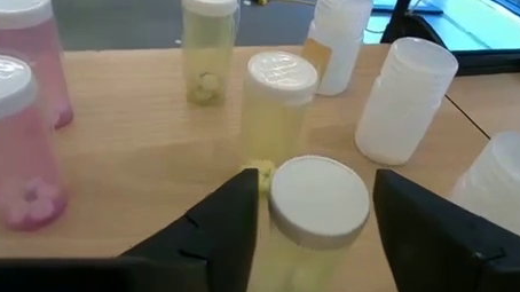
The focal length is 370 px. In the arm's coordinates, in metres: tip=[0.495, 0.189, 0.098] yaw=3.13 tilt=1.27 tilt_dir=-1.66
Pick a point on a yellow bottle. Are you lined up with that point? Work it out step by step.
Yellow bottle: pixel (306, 227)
Going straight down, the gripper lands at: (315, 191)
Error right in the image ≈ -0.007 m
Error up in the image ≈ -0.020 m
Image right, in the arm's axes = (cos(yaw), sin(yaw)) = (cos(3.13), sin(3.13)) = (-1.000, 0.012)
Image up, in the arm's axes = (-sin(yaw), cos(yaw)) = (-0.012, -1.000)
Move = error right * image right + error up * image up = -0.007 * (-1.000, 0.012) + (-0.020) * (-0.012, -1.000) = (0.007, 0.020) m
Goal = tip + move = (0.495, 0.189) + (0.007, 0.020) = (0.502, 0.209) m
Length of the move = sqrt(0.007^2 + 0.020^2) = 0.021 m
Lined up (within 0.02 m)? 0.021 >= 0.02, so no
